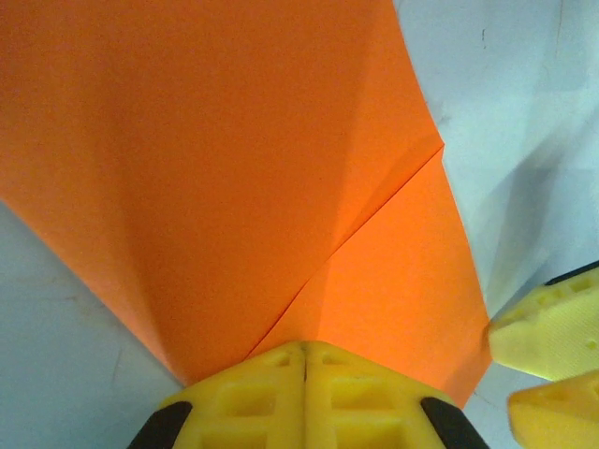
Estimate depth: the orange sheet at 234,159. A rough figure will do.
~0.08 meters.

Relative to the camera, is the surface at 565,369 nearer than the surface at 450,111?
No.

Between the surface at 300,196 and the surface at 162,148, which is further from where the shot was taken?
The surface at 300,196.

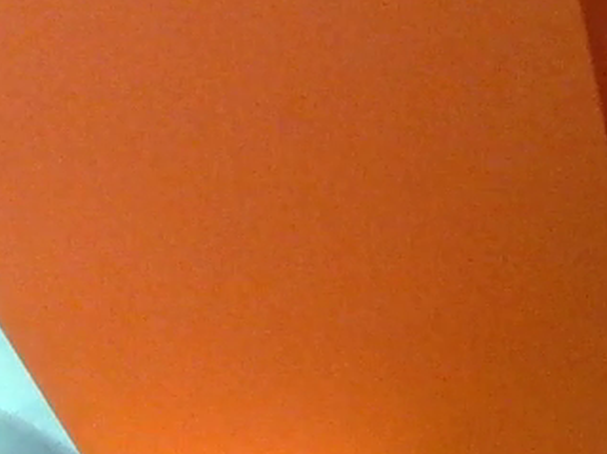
Estimate depth: the surface at 453,4. A rough figure will do.
~0.06 meters.

Relative to the camera, is the surface at 0,151 nearer than the paper at 252,181?
No.

Between the surface at 246,428 and the surface at 267,84, which is further from where the shot was taken?
The surface at 246,428.

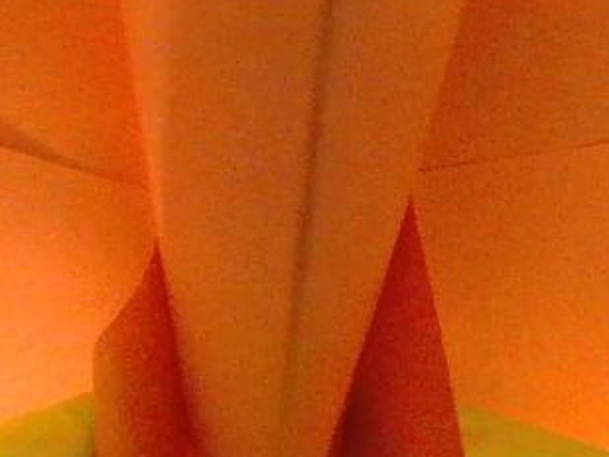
Estimate depth: the surface at 412,156. A rough figure will do.
~0.09 meters.

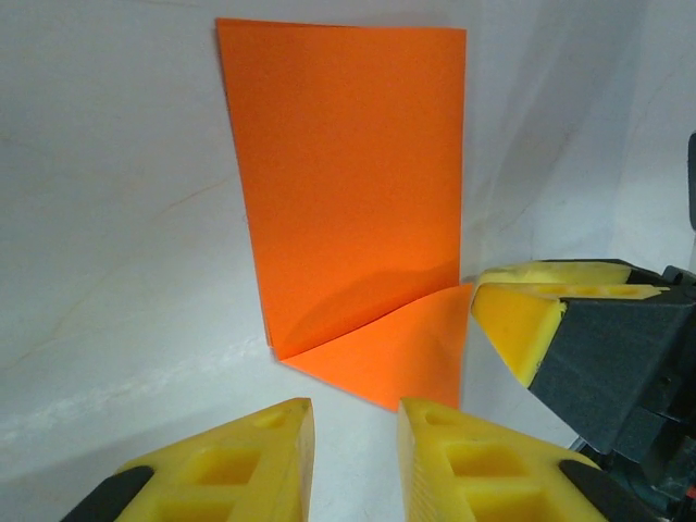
Estimate depth: the sheet at 348,185. A rough figure will do.
~0.15 meters.

